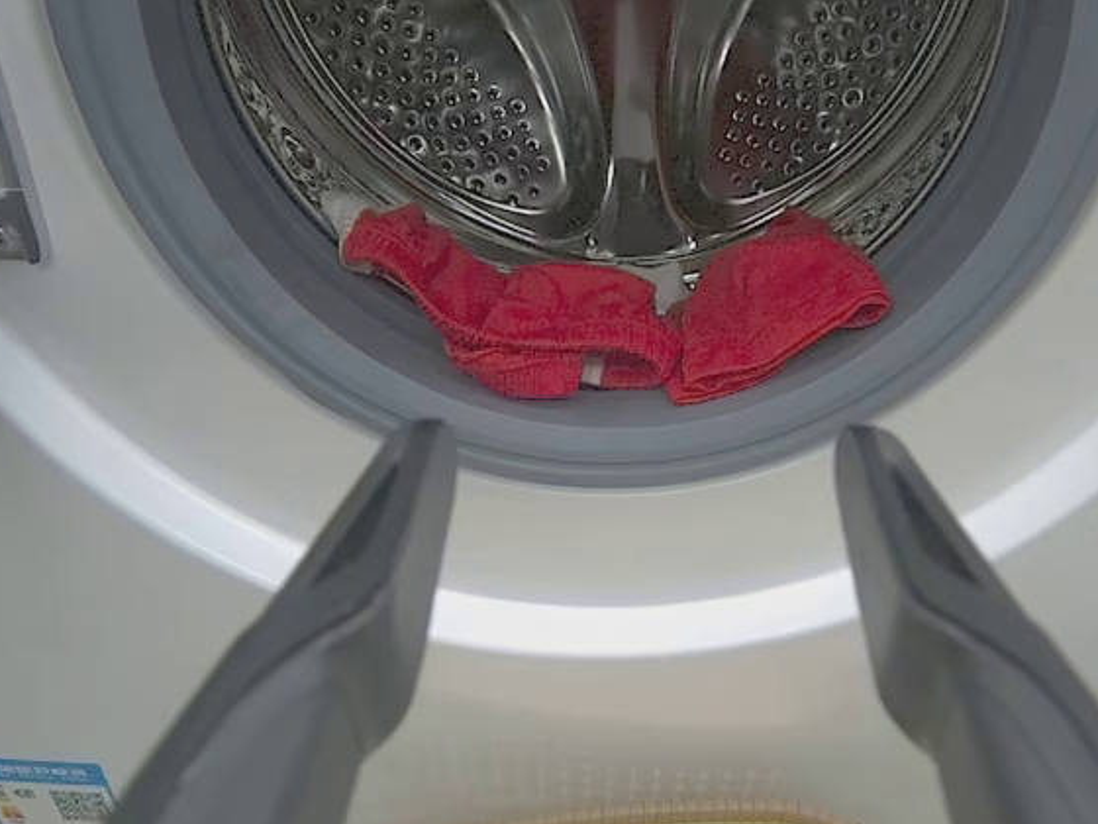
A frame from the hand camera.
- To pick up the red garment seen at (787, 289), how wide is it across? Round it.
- 7 cm
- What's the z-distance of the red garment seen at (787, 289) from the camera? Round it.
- 34 cm
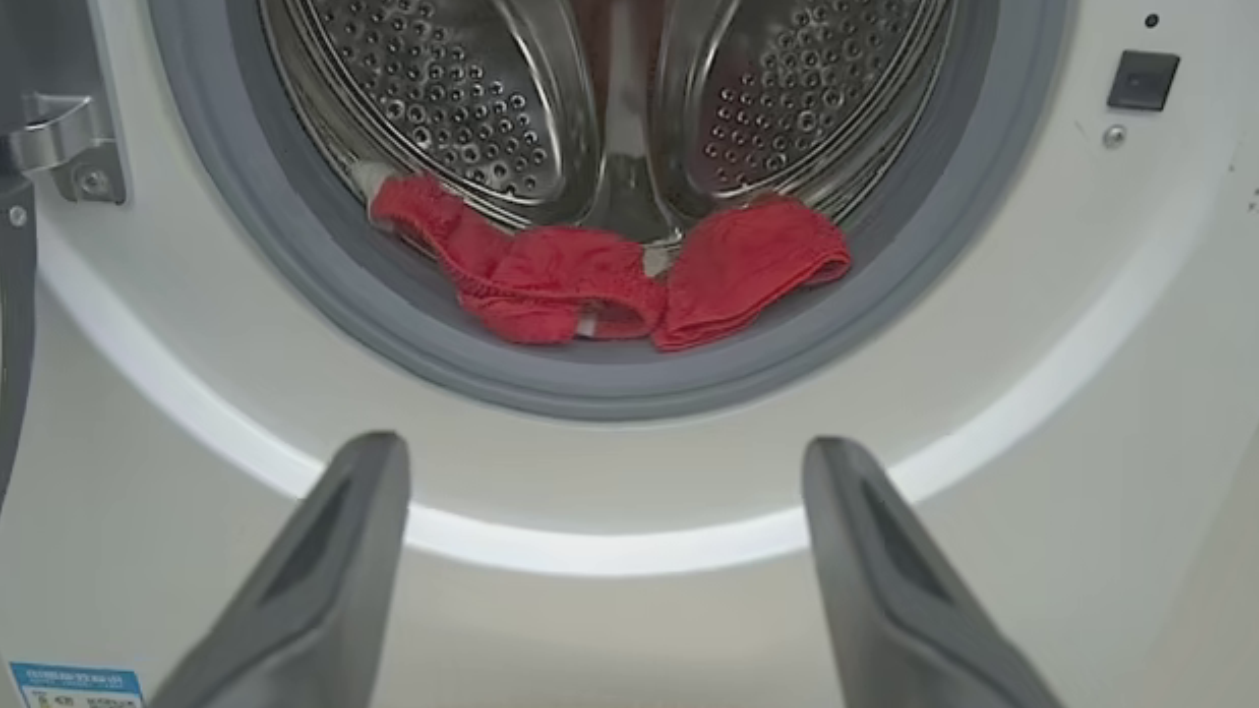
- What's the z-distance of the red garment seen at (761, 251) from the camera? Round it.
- 41 cm
